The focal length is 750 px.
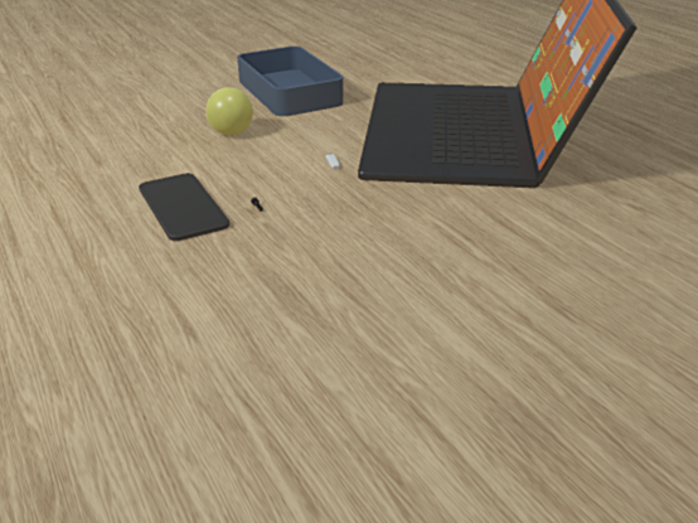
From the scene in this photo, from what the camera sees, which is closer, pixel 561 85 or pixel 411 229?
pixel 411 229

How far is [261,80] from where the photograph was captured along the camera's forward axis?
45.38 inches

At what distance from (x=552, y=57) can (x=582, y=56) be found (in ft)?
0.44

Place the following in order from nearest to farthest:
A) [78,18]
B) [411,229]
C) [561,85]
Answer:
1. [411,229]
2. [561,85]
3. [78,18]

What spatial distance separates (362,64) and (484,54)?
231 mm

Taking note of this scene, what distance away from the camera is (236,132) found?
1055 millimetres

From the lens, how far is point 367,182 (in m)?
0.95

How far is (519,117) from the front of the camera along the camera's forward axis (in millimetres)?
1092

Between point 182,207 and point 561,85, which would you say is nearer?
point 182,207

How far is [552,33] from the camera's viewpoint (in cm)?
110.8

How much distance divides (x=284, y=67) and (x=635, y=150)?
60.1cm

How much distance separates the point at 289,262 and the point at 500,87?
1.905 feet

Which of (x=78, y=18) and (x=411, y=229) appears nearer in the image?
(x=411, y=229)

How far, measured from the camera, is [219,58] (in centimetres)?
136.8

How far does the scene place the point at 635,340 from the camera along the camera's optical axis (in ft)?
2.23

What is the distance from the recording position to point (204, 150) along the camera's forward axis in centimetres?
103.0

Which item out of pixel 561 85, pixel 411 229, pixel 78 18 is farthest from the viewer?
pixel 78 18

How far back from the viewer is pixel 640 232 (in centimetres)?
84.1

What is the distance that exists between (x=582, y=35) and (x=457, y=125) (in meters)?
0.20

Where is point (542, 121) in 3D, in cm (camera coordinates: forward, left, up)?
(99.1, -25.6, 18.5)

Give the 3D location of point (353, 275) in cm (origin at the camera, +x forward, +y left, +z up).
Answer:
(77.1, -0.4, -1.4)

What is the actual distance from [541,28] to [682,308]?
3.120 feet

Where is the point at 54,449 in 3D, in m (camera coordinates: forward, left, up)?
(0.571, 0.227, -0.145)
